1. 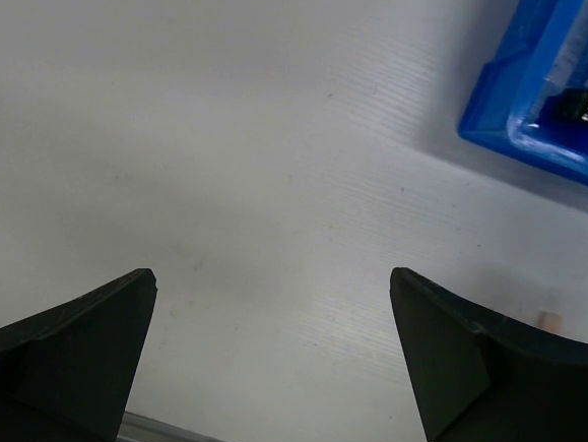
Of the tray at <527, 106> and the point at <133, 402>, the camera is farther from the point at <133, 402>.
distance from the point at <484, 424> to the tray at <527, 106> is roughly 20.2 cm
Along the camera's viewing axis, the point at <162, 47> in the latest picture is 29.7 cm out.
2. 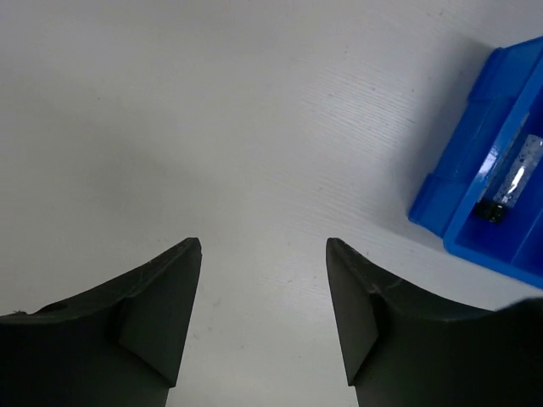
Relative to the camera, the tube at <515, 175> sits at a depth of 31.7 cm.
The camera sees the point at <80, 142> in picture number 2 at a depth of 32.5 cm.
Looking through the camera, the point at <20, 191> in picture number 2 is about 33.3 cm away.
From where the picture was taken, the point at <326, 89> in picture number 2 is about 32.4 cm away.
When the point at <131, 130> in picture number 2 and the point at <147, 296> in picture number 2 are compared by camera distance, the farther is the point at <131, 130> in picture number 2.
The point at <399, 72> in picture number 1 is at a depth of 30.1 cm.
